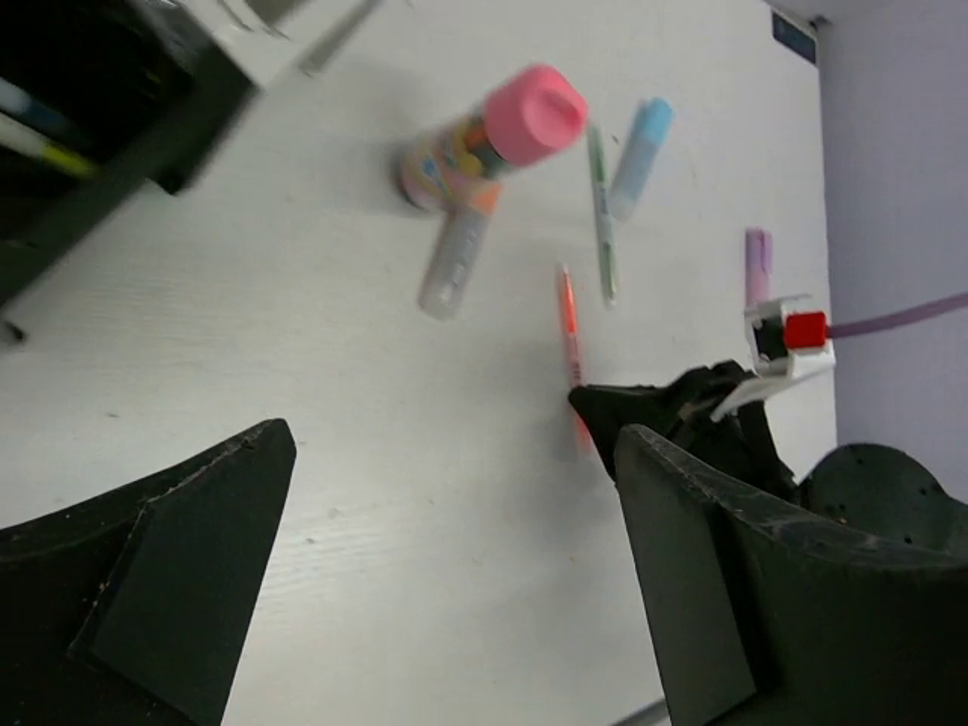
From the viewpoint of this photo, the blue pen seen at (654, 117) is 51 cm away.
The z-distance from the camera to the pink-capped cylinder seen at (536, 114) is 28 cm.
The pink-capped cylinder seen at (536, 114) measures 4 cm across.
